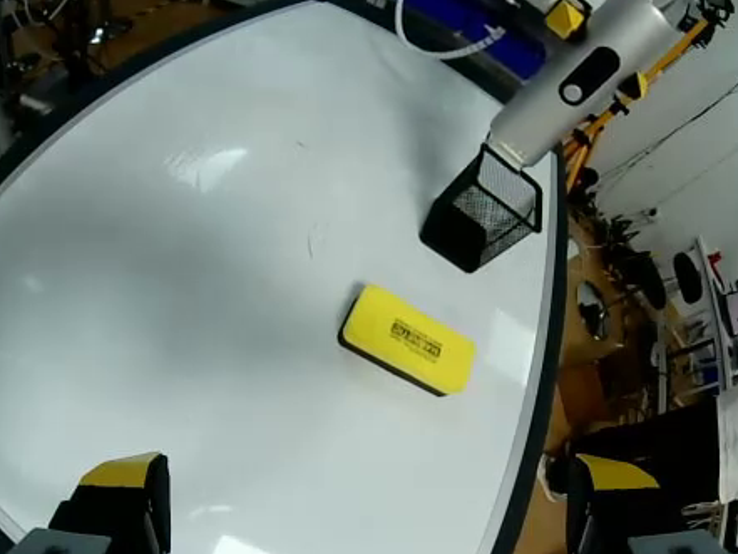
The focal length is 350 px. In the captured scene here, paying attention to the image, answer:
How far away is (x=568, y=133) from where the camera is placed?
227mm

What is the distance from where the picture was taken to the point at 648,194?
2.04 m

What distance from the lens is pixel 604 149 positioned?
200.5cm

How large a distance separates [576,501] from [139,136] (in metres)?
0.41

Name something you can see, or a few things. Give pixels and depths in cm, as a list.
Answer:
- whiteboard (161, 285): 23.5 cm

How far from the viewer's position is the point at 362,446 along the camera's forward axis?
243mm

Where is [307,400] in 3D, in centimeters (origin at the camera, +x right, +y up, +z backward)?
(-4.5, -9.0, -24.3)

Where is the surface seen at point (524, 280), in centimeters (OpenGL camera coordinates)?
(18.7, -0.1, -39.8)

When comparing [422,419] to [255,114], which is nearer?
[422,419]

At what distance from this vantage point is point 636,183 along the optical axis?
2.04 metres

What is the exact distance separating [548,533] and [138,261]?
1.69 metres

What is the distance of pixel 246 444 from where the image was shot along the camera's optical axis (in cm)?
21.2

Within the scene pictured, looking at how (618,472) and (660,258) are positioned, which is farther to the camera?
(660,258)

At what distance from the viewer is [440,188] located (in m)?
0.40

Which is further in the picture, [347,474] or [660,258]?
[660,258]

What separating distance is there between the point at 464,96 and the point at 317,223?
42.8 cm

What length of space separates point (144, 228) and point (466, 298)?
305mm

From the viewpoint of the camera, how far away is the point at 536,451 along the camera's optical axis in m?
0.30
